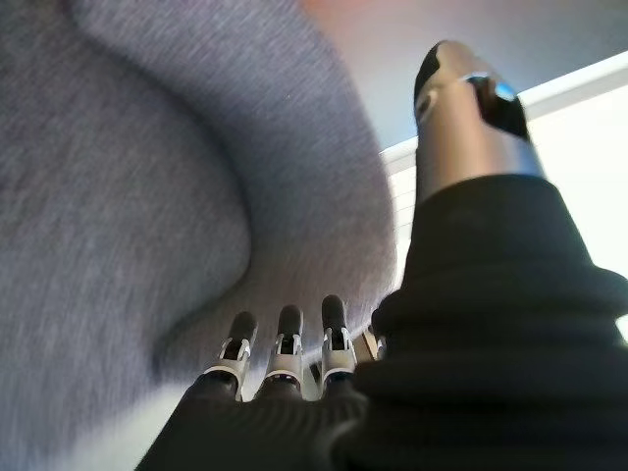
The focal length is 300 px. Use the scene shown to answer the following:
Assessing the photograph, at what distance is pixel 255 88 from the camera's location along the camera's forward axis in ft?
2.313

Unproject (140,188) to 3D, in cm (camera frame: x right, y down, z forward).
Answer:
(-28.2, -8.5, 49.6)

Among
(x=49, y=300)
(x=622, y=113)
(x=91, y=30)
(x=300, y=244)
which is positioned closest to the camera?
(x=49, y=300)

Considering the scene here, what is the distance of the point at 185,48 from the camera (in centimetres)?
58.0

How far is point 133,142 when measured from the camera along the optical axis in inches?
20.24

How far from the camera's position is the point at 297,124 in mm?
783

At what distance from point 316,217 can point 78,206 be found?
49.6 centimetres

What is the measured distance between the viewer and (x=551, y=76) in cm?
92.0

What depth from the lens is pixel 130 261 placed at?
440mm

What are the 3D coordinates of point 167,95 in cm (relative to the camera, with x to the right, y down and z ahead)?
(-31.4, -31.3, 65.4)

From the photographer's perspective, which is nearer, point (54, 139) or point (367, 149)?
point (54, 139)

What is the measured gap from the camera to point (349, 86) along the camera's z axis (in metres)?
0.804

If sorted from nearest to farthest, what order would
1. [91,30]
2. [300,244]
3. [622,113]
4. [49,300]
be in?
[49,300]
[91,30]
[300,244]
[622,113]

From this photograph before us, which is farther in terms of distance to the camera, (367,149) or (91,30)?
(367,149)

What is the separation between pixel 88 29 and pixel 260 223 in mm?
489

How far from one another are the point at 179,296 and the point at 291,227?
1.123ft

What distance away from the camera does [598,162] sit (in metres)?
1.345

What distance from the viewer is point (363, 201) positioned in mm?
791

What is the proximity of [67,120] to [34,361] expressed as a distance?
1.019 feet

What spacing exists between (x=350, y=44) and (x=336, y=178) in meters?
0.456

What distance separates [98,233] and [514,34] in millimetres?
1169

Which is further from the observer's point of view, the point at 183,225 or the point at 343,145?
the point at 343,145

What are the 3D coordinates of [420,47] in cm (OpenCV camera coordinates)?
(31.7, -56.8, 89.3)
